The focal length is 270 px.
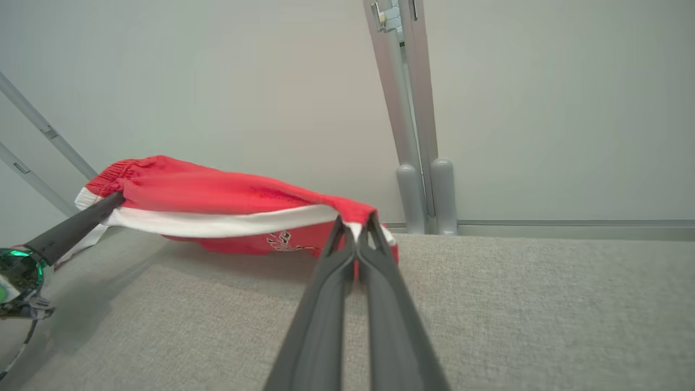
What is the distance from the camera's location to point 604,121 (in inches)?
12.75

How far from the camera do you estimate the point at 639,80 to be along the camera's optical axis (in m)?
0.28

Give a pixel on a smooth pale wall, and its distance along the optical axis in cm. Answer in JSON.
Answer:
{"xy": [542, 108], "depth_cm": 34.0}

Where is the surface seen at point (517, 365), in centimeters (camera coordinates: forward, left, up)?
(11.9, -7.8, -7.9)

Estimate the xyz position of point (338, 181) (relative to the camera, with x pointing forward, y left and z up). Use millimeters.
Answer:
(537, 17, 27)

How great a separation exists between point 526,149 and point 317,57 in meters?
0.33

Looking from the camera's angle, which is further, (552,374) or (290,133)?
(290,133)

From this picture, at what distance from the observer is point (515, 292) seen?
0.15 metres

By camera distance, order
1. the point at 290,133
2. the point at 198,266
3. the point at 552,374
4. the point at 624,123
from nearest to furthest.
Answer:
the point at 552,374 → the point at 198,266 → the point at 624,123 → the point at 290,133

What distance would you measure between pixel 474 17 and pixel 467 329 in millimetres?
328

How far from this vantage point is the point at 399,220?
56.0 centimetres

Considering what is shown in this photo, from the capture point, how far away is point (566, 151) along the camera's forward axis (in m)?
0.37

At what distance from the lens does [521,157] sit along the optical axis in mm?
396

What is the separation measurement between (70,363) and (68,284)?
14.1 cm

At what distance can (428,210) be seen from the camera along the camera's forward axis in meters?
0.54

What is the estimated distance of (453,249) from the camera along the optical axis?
195 mm

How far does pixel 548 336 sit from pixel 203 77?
1.800 feet
